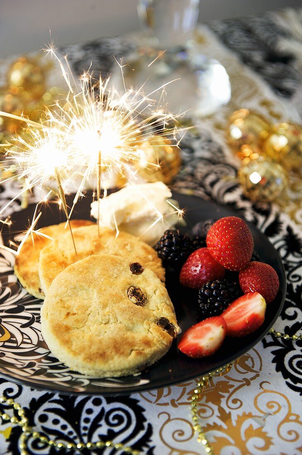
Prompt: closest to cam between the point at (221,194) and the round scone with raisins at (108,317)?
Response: Closer: the round scone with raisins at (108,317)

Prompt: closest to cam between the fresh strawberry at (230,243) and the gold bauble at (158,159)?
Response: Closer: the fresh strawberry

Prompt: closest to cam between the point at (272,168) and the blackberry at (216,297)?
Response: Closer: the blackberry at (216,297)

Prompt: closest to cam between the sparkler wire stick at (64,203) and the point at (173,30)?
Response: Closer: the sparkler wire stick at (64,203)

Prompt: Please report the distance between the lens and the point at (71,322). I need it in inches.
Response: It's 12.5 inches away.

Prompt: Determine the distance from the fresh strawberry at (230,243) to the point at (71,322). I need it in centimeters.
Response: About 9.8 centimeters apart.

